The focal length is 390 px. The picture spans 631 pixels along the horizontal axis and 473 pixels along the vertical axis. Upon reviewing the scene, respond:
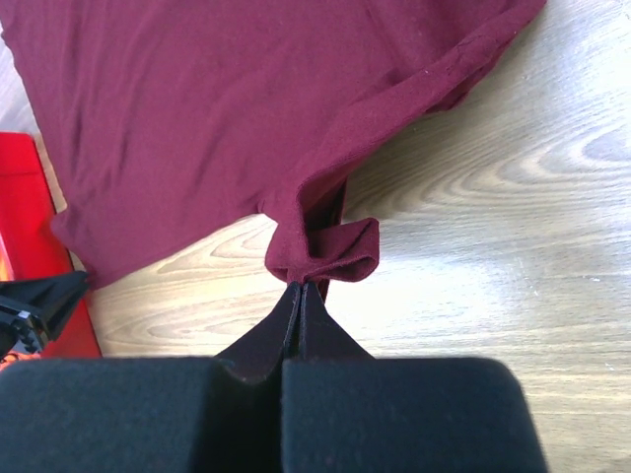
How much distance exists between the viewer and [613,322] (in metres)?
0.202

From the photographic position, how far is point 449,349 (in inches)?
10.13

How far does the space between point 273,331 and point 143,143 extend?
0.364 m

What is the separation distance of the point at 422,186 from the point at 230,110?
0.173 meters

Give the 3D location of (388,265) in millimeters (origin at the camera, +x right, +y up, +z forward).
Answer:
(49, -19, 269)

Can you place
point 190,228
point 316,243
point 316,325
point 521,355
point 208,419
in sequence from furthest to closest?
point 190,228
point 521,355
point 316,243
point 316,325
point 208,419

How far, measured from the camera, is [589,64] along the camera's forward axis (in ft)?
0.607

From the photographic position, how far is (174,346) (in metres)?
0.448

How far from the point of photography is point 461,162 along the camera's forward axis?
227mm

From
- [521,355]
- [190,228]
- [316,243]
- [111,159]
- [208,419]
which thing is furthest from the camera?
[111,159]

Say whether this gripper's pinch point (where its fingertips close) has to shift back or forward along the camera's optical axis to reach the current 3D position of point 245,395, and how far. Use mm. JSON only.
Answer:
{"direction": "back", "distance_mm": 104}

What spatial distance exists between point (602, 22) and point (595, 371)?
0.179m

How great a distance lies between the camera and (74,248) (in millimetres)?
522

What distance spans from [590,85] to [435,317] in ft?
0.512

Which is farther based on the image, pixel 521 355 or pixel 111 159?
pixel 111 159

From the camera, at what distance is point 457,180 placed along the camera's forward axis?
23.1 centimetres

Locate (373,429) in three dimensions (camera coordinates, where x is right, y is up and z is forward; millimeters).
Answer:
(4, -15, 31)

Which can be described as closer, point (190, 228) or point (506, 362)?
point (506, 362)

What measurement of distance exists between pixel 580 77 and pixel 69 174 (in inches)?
21.64

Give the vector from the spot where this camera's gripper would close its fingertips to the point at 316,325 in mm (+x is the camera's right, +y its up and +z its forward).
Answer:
(6, -3, -50)

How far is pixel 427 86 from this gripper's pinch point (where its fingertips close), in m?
0.136

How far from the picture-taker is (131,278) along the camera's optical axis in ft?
1.537

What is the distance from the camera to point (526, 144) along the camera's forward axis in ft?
0.678

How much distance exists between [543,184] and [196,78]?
28.2cm

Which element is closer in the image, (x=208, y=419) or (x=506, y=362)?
(x=208, y=419)

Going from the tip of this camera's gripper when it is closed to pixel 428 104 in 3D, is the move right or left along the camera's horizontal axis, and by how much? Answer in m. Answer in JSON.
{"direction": "right", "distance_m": 0.065}

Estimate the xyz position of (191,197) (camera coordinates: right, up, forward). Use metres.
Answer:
(-0.121, 0.039, 0.370)
